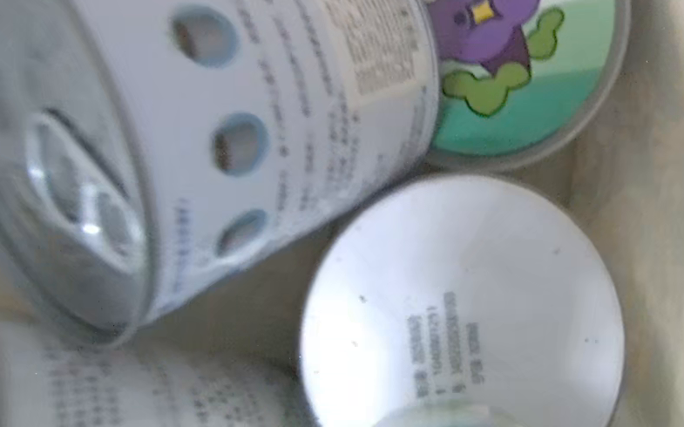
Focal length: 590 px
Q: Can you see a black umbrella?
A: no
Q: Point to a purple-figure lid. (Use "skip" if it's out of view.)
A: (511, 5)
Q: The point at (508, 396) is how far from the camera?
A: 14.4cm
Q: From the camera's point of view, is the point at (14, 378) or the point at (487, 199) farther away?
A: the point at (487, 199)
